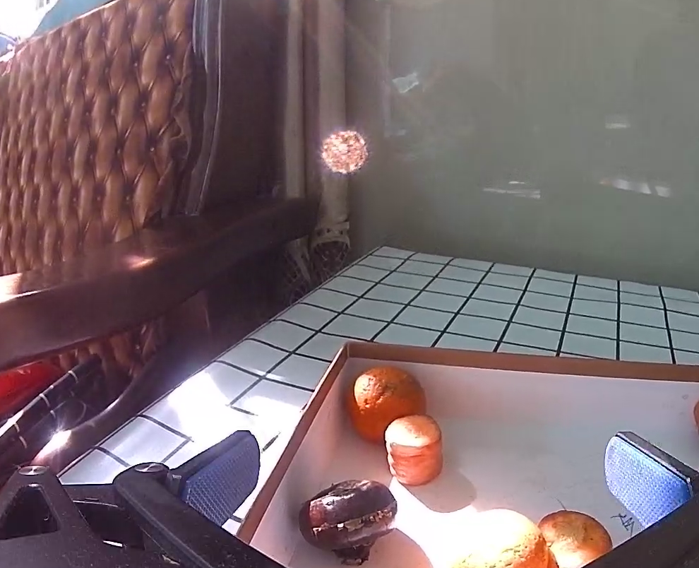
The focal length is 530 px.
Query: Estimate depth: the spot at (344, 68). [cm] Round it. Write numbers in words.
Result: Sixty-four centimetres.
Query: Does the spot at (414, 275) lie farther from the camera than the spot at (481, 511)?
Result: Yes.
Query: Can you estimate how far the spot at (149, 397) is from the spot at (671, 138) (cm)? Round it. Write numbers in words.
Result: Sixty-one centimetres.
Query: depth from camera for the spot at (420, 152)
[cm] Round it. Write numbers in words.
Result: Sixty-three centimetres.
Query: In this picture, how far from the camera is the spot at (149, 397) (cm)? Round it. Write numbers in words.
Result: Fifty centimetres.
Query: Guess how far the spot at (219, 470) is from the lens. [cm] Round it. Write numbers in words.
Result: Eleven centimetres.
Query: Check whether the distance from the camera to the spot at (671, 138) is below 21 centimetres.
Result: No.
